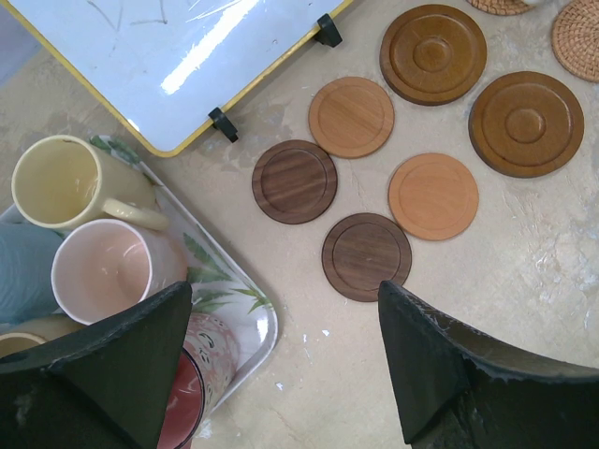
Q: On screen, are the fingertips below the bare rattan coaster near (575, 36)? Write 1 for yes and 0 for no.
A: 1
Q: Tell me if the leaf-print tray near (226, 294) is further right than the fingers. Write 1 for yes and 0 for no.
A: 0
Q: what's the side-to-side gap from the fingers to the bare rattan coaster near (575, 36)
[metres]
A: Right: 0.293 m
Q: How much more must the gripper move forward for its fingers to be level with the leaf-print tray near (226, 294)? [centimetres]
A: 12.2 cm
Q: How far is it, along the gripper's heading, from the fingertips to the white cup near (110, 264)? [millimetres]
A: 134 mm
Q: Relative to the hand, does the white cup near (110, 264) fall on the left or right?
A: Left
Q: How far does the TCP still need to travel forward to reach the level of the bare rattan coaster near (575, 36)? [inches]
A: 12.5 in
